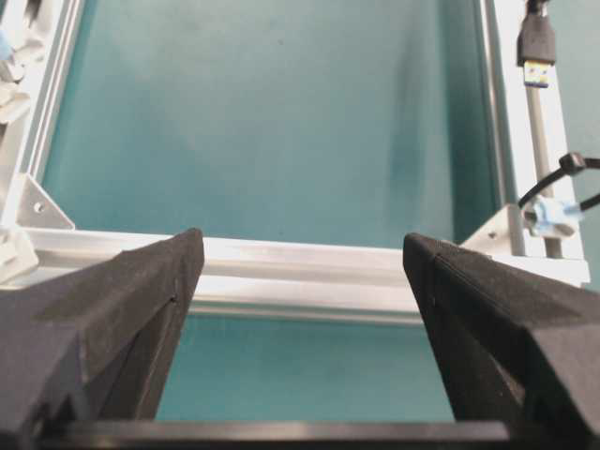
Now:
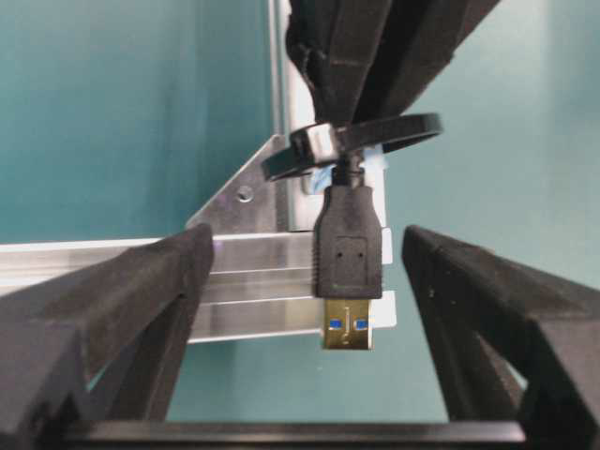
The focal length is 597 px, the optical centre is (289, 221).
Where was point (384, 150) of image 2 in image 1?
[582, 208]
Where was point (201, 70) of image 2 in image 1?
[450, 175]
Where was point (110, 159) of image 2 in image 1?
[397, 221]
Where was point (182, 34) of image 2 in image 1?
[438, 155]
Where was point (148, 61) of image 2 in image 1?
[419, 168]
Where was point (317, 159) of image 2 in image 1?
[575, 165]
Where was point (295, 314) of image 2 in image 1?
hidden
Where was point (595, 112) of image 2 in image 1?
out of view
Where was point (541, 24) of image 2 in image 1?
out of view
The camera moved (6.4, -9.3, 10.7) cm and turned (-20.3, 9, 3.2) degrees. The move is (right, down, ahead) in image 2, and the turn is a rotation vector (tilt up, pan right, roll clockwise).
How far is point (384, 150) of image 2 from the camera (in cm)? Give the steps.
Match in image 1: (582, 208)
Lens distortion: small
Corrected for the turn = (582, 208) rotated by (20.3, -9, -3.2) degrees = (483, -22)
Disparity in y = -22 - 150 = -172 px
Pixels from centre = -22 - 221 = -243 px
Depth = (focal length × move down - pixels from centre × move ahead) / disparity = (597 × (-9.3) - (-243) × 10.7) / (-172) = (-5552.1 - (-2600.1)) / (-172) = -2952 / (-172) = 17.2 cm
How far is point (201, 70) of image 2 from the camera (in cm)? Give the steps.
Match in image 1: (450, 175)
Lens distortion: small
Corrected for the turn = (450, 175) rotated by (20.3, -9, -3.2) degrees = (353, -56)
Disparity in x = 353 - 201 = 152 px
Pixels from centre = 353 - 289 = 64 px
Depth = (focal length × move right - pixels from centre × move ahead) / disparity = (597 × 6.4 - 64 × 10.7) / 152 = (3820.8 - 684.8) / 152 = 3136 / 152 = 20.6 cm
